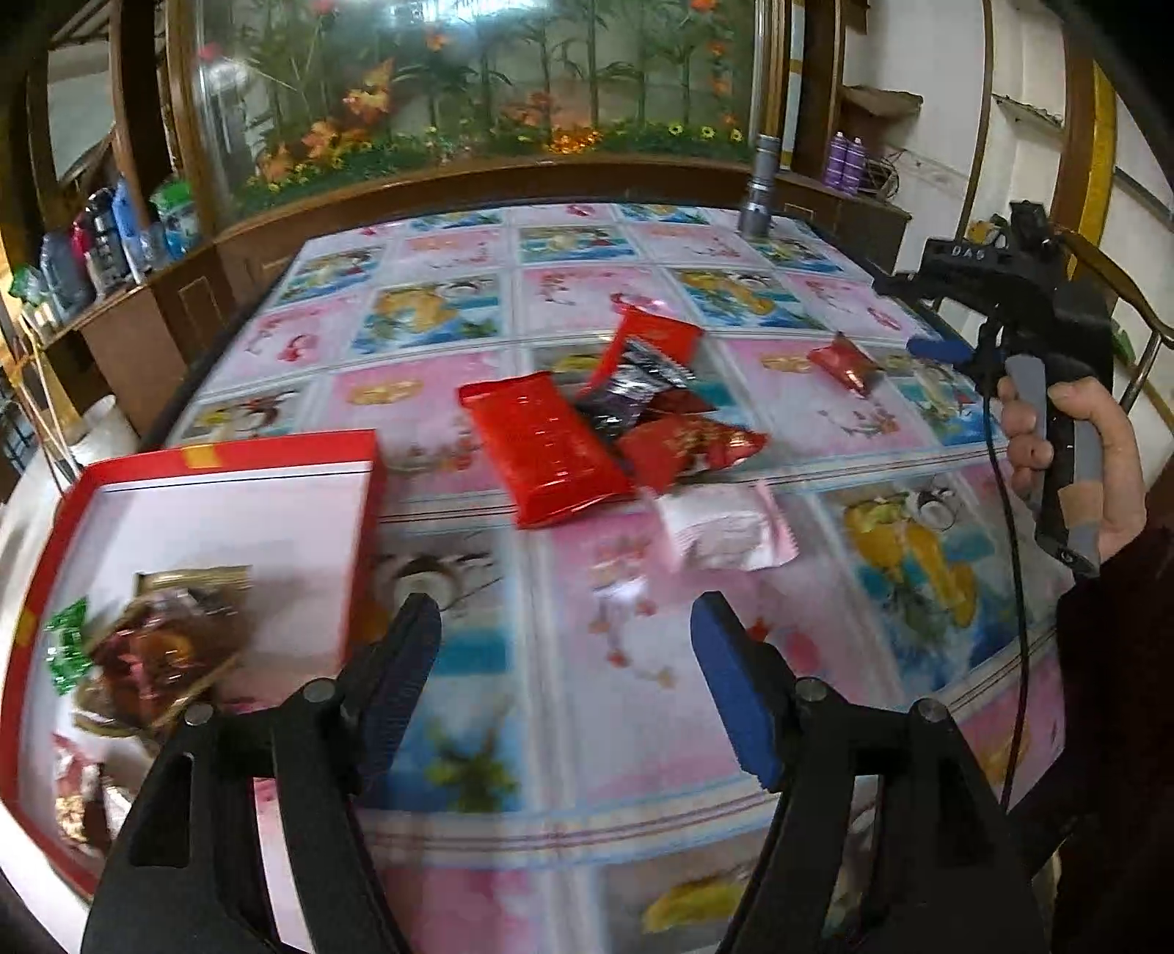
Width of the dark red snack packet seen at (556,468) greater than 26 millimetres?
Yes.

